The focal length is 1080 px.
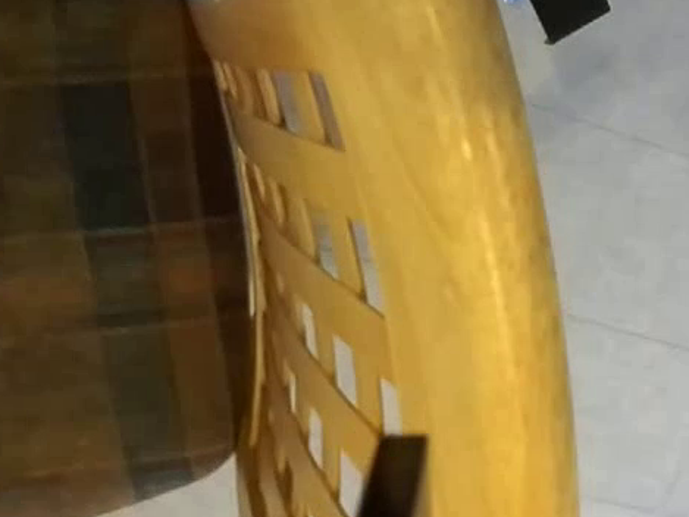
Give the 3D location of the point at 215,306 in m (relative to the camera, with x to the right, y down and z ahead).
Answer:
(-0.093, 0.036, 0.817)

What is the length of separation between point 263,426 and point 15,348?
20.0cm

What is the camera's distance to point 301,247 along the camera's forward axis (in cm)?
50.1

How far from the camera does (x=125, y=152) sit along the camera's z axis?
77.1 cm

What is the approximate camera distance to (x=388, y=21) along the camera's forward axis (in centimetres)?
27.9

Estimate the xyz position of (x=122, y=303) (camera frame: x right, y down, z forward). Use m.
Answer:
(-0.157, 0.034, 0.813)

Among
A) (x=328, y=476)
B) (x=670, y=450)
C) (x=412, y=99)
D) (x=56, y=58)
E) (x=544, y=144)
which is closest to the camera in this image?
(x=412, y=99)

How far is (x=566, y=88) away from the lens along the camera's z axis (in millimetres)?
1239

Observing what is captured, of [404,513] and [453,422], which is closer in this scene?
[404,513]

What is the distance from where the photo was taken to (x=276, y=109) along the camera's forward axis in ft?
1.506

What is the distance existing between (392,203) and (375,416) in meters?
0.135

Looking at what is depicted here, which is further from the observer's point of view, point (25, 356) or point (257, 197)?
point (25, 356)

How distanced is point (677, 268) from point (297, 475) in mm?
840

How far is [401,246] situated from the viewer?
1.125ft

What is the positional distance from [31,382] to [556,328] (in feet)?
1.965

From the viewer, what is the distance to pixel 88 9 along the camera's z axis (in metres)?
0.752

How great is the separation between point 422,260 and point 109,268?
51.5 centimetres

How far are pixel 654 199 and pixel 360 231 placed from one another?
96.7cm

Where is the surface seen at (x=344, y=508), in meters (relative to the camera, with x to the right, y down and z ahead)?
(0.000, 0.118, 0.505)

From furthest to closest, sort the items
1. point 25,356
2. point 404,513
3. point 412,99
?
1. point 25,356
2. point 412,99
3. point 404,513

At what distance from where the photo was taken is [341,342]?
479 millimetres

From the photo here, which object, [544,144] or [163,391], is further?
[544,144]

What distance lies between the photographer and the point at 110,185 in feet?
2.556
